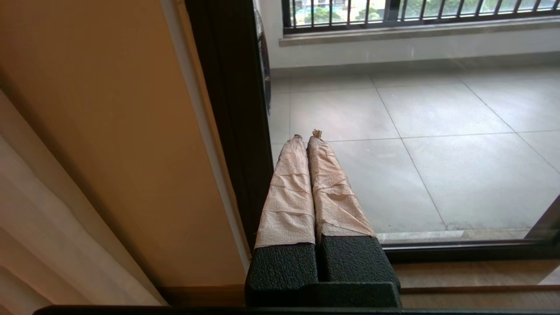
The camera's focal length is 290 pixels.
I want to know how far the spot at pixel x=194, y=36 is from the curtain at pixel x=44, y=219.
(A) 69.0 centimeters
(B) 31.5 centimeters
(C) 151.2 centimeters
B
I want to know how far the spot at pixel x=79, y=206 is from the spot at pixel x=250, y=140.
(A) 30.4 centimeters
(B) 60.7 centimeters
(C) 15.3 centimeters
A
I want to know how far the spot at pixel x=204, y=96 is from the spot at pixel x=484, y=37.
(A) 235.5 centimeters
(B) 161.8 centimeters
A
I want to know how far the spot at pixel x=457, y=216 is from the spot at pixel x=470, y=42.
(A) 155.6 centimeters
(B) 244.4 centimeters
A
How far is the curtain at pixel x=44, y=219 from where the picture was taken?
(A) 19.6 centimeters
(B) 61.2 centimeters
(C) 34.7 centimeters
C
